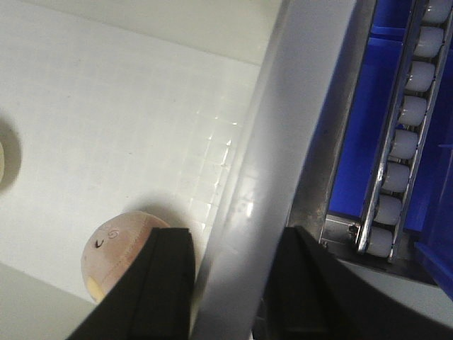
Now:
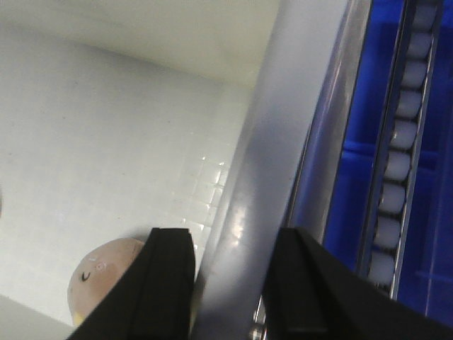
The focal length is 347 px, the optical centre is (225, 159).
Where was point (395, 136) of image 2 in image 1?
[429, 9]
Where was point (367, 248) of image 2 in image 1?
[390, 129]
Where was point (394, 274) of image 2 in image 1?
[416, 151]
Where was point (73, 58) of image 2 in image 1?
out of view
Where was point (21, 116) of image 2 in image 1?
[38, 14]
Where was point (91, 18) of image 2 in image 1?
out of view
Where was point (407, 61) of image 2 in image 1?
out of view
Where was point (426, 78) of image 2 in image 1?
out of view
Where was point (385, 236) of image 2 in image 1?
[410, 116]
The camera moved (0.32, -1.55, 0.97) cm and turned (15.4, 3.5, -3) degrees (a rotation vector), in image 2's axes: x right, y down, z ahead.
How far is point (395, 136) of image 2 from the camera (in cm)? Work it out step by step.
In image 1: (429, 9)
Lens distortion: small
Without the rotation = (429, 9) rotated by (-15.4, -3.5, 3) degrees = (393, 122)
Disparity in y = 122 - 136 = -14 px
Pixels from centre = 122 - 159 = -37 px
Depth = (focal length × move down - pixels from centre × move ahead) / disparity = (347 × (-1.55) - (-37) × 0.97) / (-14) = (-537.85 - (-35.89)) / (-14) = -501.96 / (-14) = 35.9 cm
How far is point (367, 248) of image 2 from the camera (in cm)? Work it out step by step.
In image 1: (390, 129)
Lens distortion: small
Without the rotation = (390, 129) rotated by (-15.4, -3.5, 3) degrees = (366, 231)
Disparity in y = 231 - 248 = -17 px
Pixels from centre = 231 - 159 = 72 px
Depth = (focal length × move down - pixels from centre × move ahead) / disparity = (347 × (-1.55) - 72 × 0.97) / (-17) = (-537.85 - 69.84) / (-17) = -607.69 / (-17) = 35.7 cm
